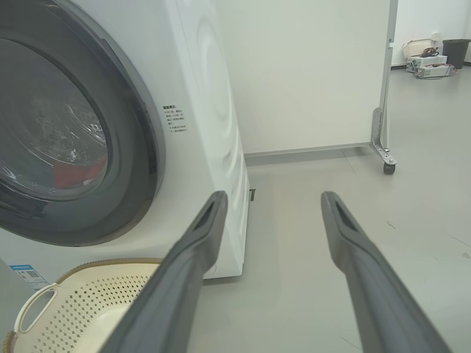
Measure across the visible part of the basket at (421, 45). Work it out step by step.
Physical size ~ 25.0 cm
Edge pixels: (403, 51), (432, 43)
Size in pixels = sqrt((432 - 403)**2 + (51 - 43)**2) = 30 px
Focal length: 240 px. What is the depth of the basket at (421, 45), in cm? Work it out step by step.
Distance = focal length * physical size / size in pixels = 240 * 25.0 / 30 = 200.0 cm
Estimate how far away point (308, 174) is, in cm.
93.5
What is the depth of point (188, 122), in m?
0.369
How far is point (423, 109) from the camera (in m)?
1.353
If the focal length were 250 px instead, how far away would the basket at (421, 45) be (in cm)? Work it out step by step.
Distance = focal length * physical size / size in pixels = 250 * 25.0 / 30 = 208.3 cm
